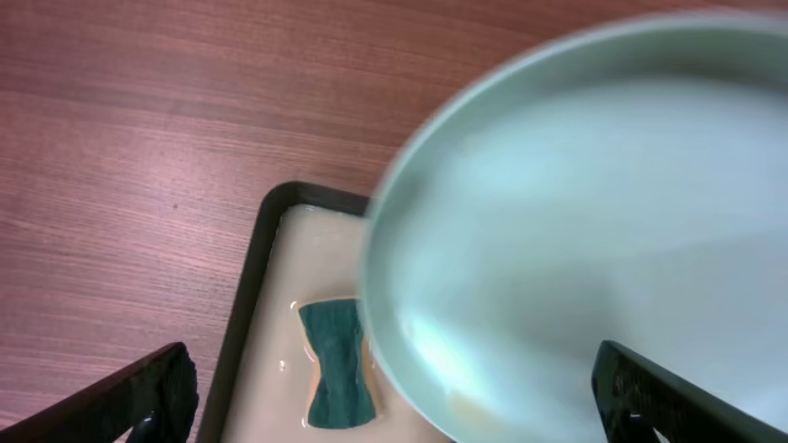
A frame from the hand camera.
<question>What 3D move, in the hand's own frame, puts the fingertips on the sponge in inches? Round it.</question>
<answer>left by 1, down by 6 and forward by 5</answer>
